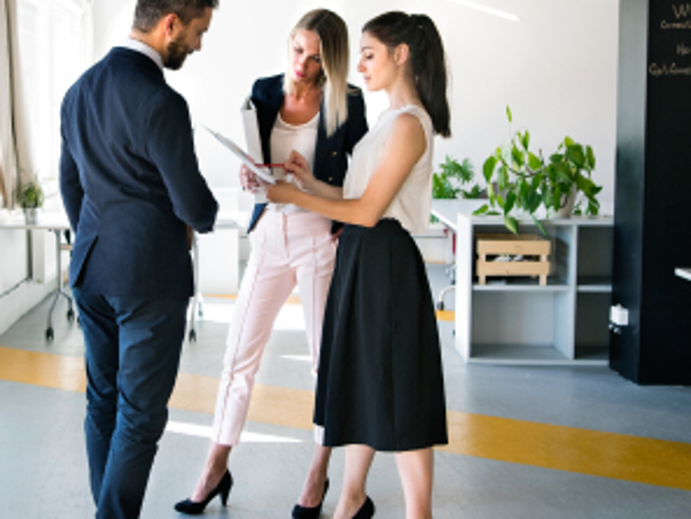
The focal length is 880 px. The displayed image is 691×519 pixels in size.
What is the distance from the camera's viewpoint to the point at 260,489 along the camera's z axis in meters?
3.43

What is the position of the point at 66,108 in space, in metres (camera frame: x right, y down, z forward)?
(-0.78, -0.42, 2.37)

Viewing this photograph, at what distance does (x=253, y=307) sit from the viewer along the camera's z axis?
303 cm

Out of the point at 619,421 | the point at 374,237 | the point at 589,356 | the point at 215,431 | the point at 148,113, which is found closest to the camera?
the point at 148,113

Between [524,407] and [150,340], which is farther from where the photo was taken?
[524,407]

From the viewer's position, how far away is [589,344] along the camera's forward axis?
237 inches

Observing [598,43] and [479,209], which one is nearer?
[479,209]

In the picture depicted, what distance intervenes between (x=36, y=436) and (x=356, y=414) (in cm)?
192

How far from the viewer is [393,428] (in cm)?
260

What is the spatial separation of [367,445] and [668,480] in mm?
1698

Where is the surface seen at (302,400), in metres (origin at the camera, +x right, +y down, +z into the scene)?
(-0.24, 0.74, 4.70)

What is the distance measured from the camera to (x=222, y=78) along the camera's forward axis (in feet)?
32.4

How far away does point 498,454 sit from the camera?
4.02 metres

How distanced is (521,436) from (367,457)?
161cm

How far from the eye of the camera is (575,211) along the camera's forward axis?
19.1 ft

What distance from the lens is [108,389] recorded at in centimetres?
253

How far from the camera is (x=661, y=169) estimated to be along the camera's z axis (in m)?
5.20

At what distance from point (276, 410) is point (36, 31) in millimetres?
5357

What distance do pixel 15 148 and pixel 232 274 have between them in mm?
2243

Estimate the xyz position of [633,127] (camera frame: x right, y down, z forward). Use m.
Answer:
(1.62, -0.76, 5.26)

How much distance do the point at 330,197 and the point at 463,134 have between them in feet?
25.3

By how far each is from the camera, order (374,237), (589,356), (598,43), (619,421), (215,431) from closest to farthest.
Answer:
1. (374,237)
2. (215,431)
3. (619,421)
4. (589,356)
5. (598,43)

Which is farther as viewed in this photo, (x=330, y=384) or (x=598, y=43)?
(x=598, y=43)
